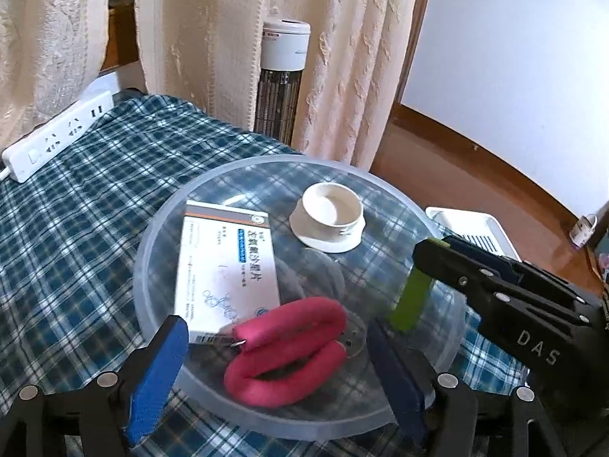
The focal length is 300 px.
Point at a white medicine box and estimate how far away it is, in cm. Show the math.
Location: (221, 270)
Opposite edges: (177, 270), (277, 279)
Size in pixels = sqrt((277 - 177)**2 + (279 - 270)**2) = 100 px
True size ~ 6.3 cm
Depth = focal length * true size / size in pixels = 300 * 6.3 / 100 = 18.9 cm
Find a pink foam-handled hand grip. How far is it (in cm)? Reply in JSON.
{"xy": [289, 357], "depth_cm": 15.6}
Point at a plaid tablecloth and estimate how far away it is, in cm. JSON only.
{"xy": [48, 251], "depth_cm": 20.5}
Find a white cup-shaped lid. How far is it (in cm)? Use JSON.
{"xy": [327, 222], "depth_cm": 23.8}
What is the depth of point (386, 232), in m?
0.255
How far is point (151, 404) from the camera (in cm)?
7.3
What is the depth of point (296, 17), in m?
0.624
